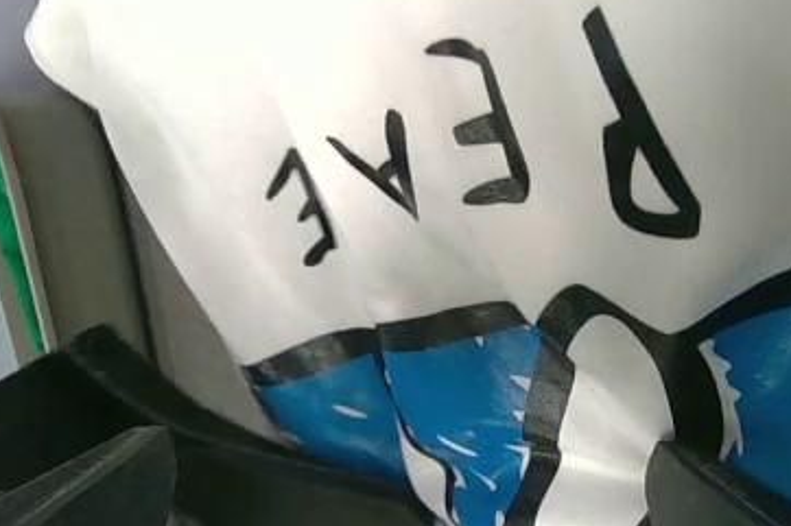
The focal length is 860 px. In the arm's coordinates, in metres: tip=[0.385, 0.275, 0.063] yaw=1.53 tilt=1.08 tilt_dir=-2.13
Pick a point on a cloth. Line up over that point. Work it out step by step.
Cloth: pixel (713, 180)
Spot straight below the gripper: (519, 420)
Error right in the picture ≈ 0.040 m
Error up in the picture ≈ 0.054 m
Picture right, in the arm's axes = (cos(yaw), sin(yaw)) = (cos(1.53), sin(1.53)) = (0.041, 0.999)
Picture up, in the arm's axes = (-sin(yaw), cos(yaw)) = (-0.999, 0.041)
Move = error right × picture right + error up × picture up = 0.040 × (0.041, 0.999) + 0.054 × (-0.999, 0.041) = (-0.052, 0.042) m
Target = tip + move = (0.385, 0.275) + (-0.052, 0.042) = (0.333, 0.317) m
Length of the move = √((-0.052)² + 0.042²) = 0.067 m
Lined up already (within 0.02 m)? 0.067 ≥ 0.02, so no
